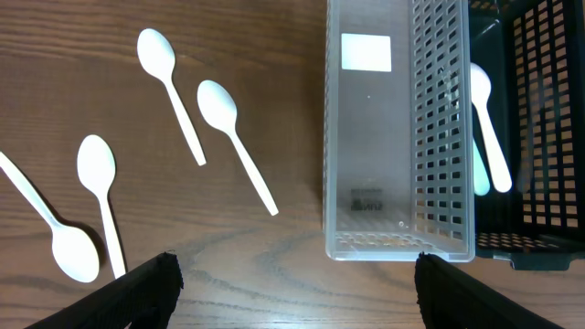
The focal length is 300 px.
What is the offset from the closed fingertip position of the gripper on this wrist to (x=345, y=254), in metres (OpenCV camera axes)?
(0.042, 0.038, 0.144)

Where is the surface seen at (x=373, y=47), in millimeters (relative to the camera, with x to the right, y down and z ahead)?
(94, -142, 355)

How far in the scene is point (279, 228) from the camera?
0.326m

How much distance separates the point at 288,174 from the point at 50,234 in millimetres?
254

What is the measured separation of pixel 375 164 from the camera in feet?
1.120

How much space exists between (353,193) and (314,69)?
15.0cm

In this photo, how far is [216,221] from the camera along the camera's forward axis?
320 millimetres

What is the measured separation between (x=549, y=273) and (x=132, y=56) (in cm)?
54.6

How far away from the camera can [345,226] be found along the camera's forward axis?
1.088 feet

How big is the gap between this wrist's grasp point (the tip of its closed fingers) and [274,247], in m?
0.236

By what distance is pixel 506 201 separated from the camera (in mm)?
344

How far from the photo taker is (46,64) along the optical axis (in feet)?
1.047

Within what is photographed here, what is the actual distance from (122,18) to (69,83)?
0.092 meters

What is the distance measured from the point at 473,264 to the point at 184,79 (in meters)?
0.393

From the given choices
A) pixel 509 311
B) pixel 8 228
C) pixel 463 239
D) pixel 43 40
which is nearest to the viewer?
pixel 509 311

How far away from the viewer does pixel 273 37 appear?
34.7 centimetres

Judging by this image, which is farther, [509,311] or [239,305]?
[239,305]

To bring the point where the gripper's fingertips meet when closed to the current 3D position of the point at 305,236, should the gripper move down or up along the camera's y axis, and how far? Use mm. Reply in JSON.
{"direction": "down", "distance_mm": 45}

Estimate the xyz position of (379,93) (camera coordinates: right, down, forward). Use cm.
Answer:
(10.0, -8.4, 35.0)

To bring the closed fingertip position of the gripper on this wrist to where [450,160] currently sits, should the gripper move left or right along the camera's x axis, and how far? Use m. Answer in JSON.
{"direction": "right", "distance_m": 0.146}

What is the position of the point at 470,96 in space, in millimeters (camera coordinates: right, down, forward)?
(154, -60, 260)

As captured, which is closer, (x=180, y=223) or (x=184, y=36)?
(x=180, y=223)

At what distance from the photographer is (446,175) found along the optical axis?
0.931 ft

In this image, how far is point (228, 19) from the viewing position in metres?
0.344

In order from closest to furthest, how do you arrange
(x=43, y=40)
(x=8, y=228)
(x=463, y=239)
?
(x=463, y=239), (x=8, y=228), (x=43, y=40)

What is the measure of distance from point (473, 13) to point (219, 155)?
35.4 cm

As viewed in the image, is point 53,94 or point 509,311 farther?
point 53,94
